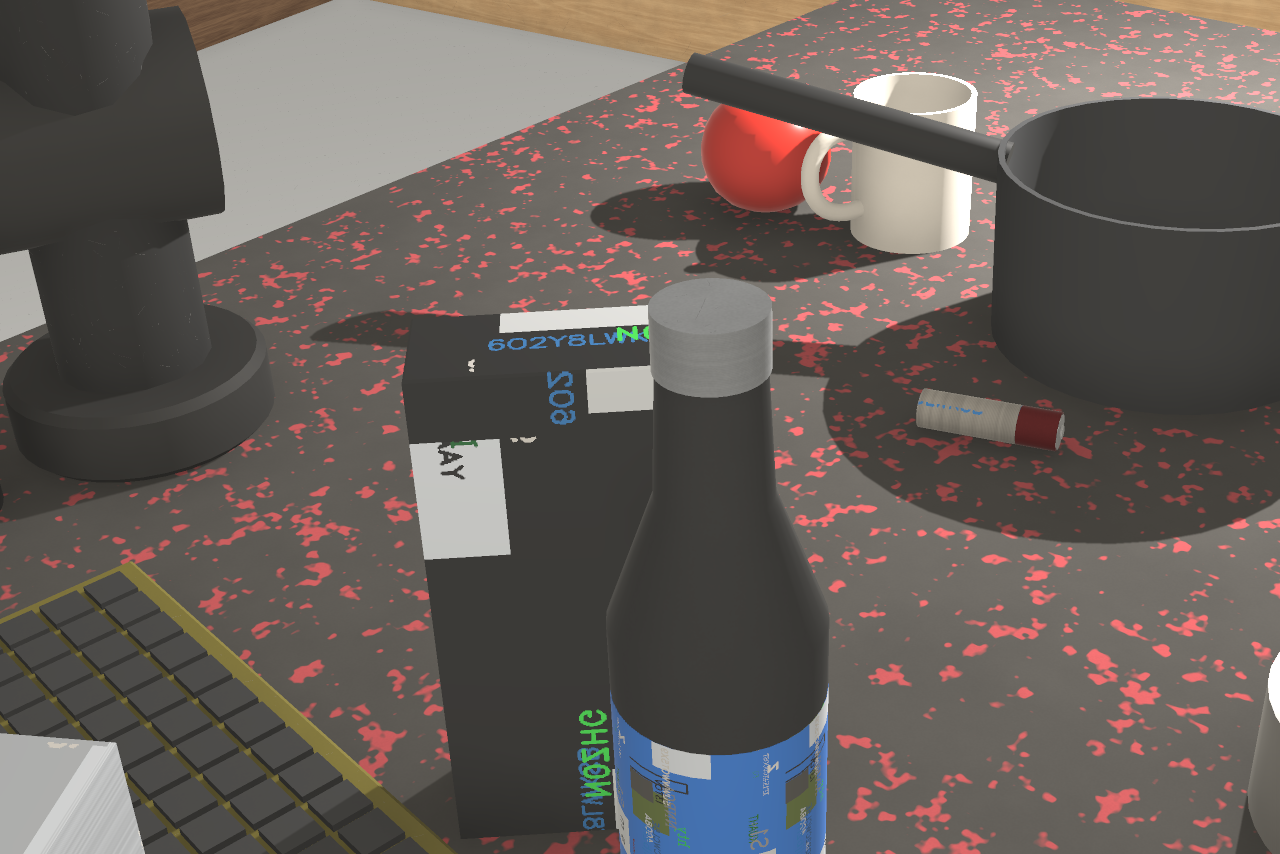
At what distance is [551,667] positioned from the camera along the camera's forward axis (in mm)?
549

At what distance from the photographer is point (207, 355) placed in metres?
0.822

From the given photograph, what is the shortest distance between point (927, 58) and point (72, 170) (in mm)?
707

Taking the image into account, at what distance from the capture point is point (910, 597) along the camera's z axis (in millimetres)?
692

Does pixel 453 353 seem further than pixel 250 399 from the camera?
No

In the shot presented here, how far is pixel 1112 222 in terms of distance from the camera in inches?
30.20

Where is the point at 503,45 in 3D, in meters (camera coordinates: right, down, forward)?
(-0.335, -0.937, 4.212)

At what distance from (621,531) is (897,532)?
239mm

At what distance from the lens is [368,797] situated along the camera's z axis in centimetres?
58.5

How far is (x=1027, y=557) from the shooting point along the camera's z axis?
0.712 m

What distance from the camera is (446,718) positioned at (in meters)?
0.557

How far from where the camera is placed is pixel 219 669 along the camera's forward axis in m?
0.644

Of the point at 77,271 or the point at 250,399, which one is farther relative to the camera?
the point at 250,399

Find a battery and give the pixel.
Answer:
(990,419)

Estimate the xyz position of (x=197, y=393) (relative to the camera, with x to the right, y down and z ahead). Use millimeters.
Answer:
(-204, -15, 790)

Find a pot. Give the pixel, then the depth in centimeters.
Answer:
(1088, 270), 78.6 centimeters

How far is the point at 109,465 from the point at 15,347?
0.558ft

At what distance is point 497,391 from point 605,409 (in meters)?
0.032
